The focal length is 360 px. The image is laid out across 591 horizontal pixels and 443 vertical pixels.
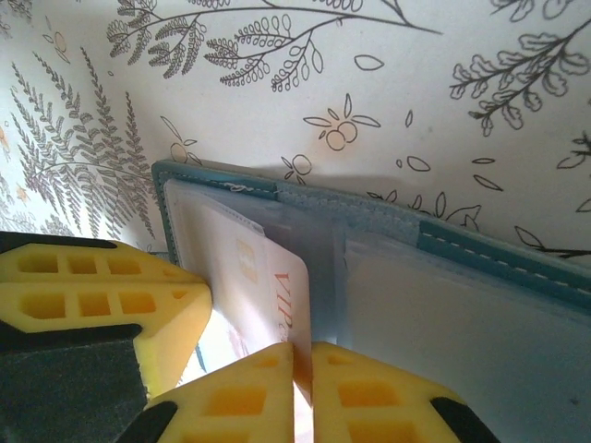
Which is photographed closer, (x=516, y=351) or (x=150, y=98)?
(x=516, y=351)

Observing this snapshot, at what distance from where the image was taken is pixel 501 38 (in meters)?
0.06

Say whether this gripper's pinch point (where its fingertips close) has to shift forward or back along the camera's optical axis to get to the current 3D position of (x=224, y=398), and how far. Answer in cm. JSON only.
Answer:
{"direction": "back", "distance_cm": 2.4}

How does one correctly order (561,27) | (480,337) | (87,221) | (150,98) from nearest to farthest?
(561,27) → (480,337) → (150,98) → (87,221)

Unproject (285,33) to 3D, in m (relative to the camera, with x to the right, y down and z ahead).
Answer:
(-0.003, -0.043, 0.083)

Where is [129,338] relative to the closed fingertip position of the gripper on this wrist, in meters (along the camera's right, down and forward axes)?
(-0.045, -0.005, 0.000)

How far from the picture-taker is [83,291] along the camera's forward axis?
0.10 metres

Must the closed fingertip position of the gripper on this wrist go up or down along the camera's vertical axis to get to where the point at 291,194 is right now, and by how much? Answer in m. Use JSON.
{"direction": "up", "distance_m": 0.043}

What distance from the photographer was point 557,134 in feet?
0.20

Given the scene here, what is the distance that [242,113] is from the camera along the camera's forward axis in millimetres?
100

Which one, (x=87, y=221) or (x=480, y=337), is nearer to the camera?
(x=480, y=337)

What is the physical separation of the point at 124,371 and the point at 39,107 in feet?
0.49

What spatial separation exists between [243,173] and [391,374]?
69 millimetres

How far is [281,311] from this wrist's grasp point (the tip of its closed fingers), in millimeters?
13

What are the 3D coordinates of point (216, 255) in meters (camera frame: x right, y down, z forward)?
(-0.027, 0.011, 0.118)

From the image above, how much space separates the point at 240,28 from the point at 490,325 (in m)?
0.09

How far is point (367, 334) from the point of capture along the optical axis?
97mm

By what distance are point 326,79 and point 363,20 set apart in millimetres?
14

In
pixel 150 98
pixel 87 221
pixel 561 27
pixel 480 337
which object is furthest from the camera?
pixel 87 221

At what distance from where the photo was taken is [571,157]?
6.1cm

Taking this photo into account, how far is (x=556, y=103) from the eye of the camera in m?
0.06

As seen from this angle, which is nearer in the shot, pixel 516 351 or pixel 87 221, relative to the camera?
pixel 516 351

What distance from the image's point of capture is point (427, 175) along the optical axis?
7.7 cm

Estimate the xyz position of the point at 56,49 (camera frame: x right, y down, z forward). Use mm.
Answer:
(-99, -70, 145)

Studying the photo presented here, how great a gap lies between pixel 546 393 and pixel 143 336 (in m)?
0.10

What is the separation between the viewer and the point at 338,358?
80 mm
